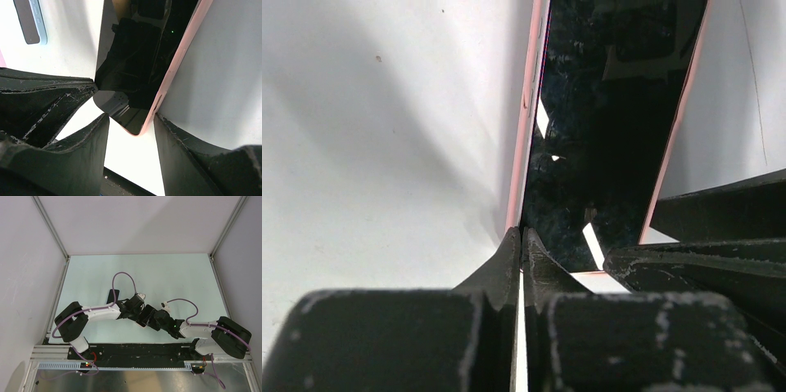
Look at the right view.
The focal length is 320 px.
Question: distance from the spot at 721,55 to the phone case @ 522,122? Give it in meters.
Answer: 0.10 m

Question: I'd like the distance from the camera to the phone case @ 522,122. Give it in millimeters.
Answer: 144 mm

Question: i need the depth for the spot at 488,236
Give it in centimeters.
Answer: 16 cm

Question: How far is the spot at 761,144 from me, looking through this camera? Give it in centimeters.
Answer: 17 cm

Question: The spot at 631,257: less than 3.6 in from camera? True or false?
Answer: False

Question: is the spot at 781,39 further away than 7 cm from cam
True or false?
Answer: True

